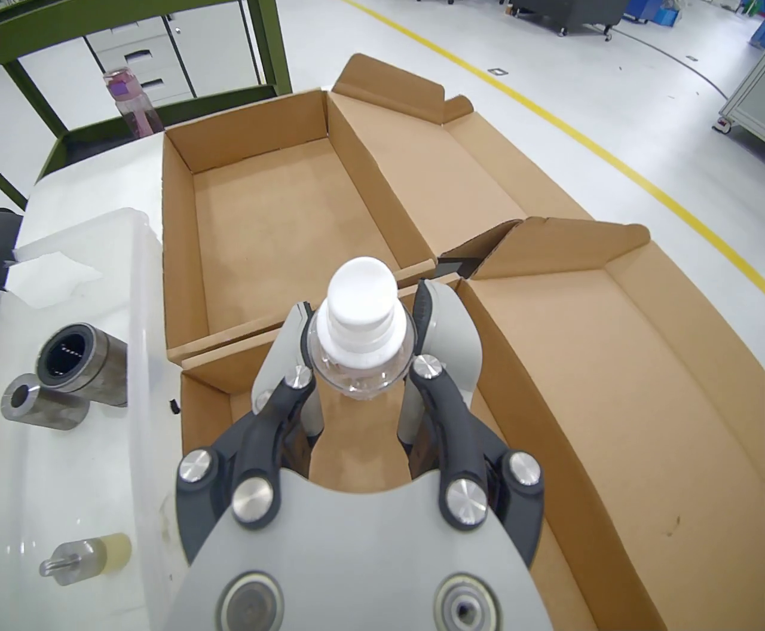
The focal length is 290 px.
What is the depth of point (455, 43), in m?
2.237
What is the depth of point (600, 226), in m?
0.247
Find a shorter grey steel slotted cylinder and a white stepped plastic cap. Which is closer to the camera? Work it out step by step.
Shorter grey steel slotted cylinder: at (91, 362), depth ~ 19.5 cm
White stepped plastic cap: at (362, 318), depth ~ 7.7 cm
Depths: 7.7 < 19.5
Answer: white stepped plastic cap
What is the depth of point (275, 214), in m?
0.353
